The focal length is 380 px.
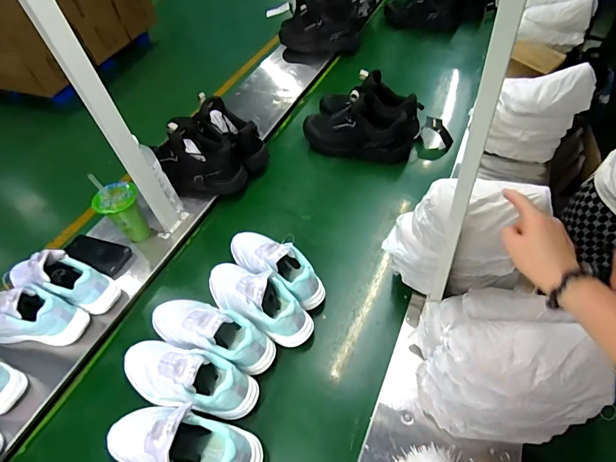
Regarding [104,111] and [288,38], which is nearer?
[104,111]

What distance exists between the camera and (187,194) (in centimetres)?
101.4

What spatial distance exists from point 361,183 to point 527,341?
0.620 m

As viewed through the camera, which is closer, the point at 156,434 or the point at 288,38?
the point at 156,434

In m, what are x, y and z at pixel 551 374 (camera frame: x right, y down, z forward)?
(0.318, 0.187, 0.464)

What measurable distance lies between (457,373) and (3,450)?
30.38 inches

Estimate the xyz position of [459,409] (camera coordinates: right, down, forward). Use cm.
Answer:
(22.6, 26.6, 54.2)

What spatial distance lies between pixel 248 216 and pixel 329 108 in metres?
0.489

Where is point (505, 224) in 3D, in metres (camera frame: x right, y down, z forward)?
(0.298, -0.010, 0.542)

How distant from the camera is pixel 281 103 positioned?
1.243 meters

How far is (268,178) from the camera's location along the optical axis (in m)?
1.013

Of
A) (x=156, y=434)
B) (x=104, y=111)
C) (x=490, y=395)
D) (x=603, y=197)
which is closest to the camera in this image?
(x=490, y=395)

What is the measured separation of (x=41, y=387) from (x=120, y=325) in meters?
0.169

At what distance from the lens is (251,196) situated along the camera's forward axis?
3.265 ft

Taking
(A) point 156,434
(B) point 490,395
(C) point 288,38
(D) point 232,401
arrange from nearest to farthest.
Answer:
(B) point 490,395 → (A) point 156,434 → (D) point 232,401 → (C) point 288,38

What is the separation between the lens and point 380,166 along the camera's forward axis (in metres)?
1.052

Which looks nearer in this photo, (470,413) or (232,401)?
(470,413)

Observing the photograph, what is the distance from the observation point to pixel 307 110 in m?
1.230

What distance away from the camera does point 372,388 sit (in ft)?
2.227

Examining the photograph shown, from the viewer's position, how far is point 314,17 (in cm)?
138.3

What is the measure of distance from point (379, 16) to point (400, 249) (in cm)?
181.1

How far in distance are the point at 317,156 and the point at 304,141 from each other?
0.323 ft

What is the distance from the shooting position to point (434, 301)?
0.669m
